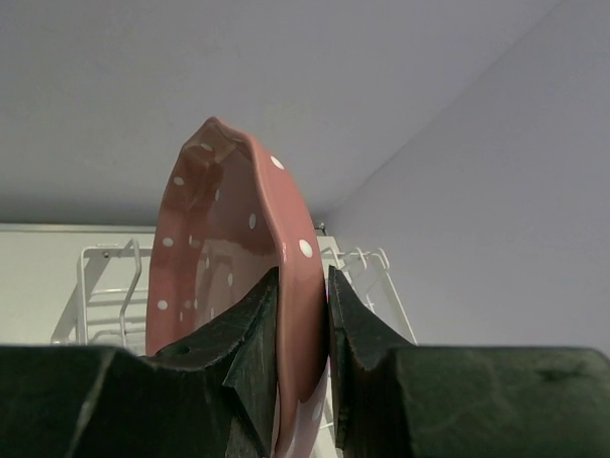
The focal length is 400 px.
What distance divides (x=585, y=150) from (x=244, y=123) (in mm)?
422

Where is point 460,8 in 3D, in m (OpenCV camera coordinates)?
(0.179, -0.255, 0.448)

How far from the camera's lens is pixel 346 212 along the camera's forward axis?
0.784 meters

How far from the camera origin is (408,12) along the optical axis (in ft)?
1.414

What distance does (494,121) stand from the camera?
557 millimetres

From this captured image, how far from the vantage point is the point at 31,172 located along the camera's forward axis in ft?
1.512

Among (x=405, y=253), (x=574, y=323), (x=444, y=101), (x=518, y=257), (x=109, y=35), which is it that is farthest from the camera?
(x=405, y=253)

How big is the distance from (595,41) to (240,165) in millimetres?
493

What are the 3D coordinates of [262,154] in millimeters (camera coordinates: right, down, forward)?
(-16, -27, 146)

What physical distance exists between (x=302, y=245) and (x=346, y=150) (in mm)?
520

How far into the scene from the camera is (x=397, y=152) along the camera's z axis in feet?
2.259

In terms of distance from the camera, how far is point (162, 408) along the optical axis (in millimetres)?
31

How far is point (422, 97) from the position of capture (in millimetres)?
574

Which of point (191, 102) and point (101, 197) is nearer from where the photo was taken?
point (191, 102)

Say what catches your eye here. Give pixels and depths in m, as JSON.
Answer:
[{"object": "plate", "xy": [216, 241], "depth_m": 0.235}]

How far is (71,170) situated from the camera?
477 millimetres

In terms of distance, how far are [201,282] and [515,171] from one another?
18.50 inches

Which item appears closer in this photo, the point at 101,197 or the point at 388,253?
the point at 101,197
